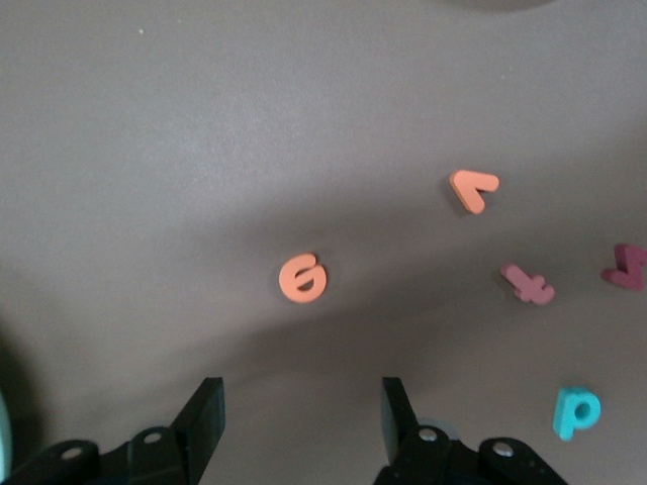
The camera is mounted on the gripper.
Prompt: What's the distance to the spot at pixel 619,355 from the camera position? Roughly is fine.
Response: 10 inches.

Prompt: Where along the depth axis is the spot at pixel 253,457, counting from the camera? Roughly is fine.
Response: 9 inches.

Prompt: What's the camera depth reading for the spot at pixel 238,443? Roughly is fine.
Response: 9 inches.

